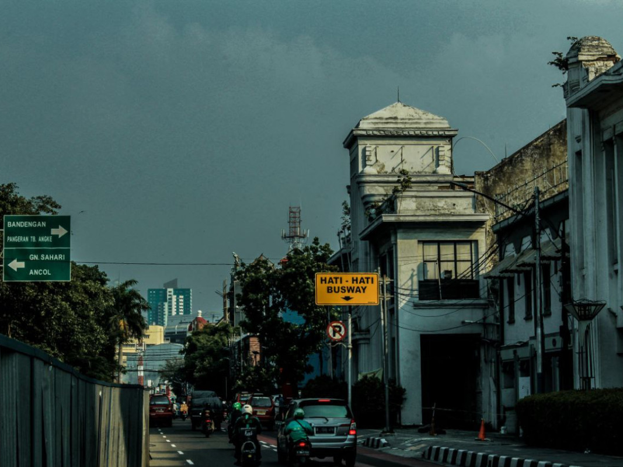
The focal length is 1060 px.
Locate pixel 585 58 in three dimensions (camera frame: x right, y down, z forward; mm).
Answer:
(8354, -5323, 32251)

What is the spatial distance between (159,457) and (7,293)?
12875 millimetres

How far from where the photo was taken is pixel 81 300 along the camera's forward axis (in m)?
47.5

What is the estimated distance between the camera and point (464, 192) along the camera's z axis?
50162 millimetres

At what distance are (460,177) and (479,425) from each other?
50.5ft

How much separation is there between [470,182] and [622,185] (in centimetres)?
2690

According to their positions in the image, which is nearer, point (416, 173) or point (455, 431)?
point (455, 431)

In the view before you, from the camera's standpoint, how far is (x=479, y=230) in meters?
49.6

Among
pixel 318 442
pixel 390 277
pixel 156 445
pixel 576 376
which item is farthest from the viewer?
pixel 390 277

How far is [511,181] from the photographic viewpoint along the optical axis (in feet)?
167

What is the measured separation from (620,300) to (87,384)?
20.0 metres

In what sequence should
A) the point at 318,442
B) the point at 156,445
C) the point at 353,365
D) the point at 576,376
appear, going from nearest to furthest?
the point at 318,442 → the point at 576,376 → the point at 156,445 → the point at 353,365

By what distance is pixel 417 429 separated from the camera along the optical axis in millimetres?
44890

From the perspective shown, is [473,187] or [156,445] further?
[473,187]

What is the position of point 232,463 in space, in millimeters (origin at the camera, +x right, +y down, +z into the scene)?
(-2058, 5970, 27492)

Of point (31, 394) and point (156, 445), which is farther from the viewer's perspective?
point (156, 445)

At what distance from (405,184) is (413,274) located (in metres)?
4.37

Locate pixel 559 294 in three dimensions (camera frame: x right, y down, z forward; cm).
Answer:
(846, 208, 3613)

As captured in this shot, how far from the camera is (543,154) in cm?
4962

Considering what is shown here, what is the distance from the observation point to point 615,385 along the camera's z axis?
30219mm

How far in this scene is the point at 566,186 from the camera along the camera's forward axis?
4378 cm

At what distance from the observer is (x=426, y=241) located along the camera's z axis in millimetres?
49606

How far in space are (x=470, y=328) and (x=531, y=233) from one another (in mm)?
9715
